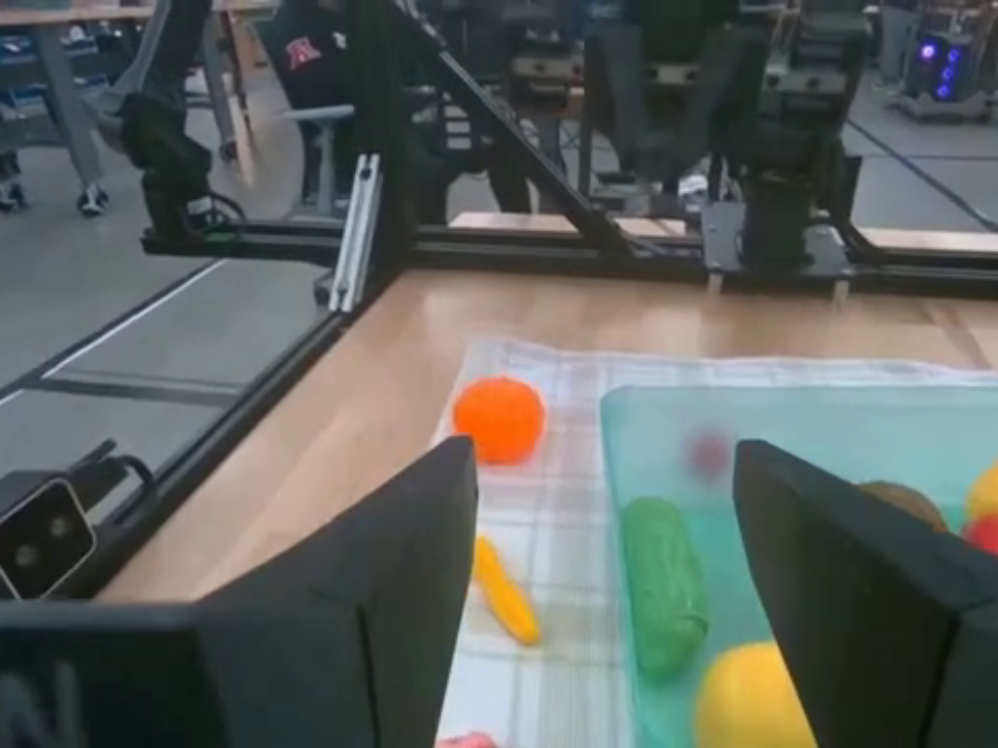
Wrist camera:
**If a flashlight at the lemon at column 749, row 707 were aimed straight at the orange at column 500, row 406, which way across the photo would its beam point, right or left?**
Left

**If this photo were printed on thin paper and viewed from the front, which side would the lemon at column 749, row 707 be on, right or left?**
Right

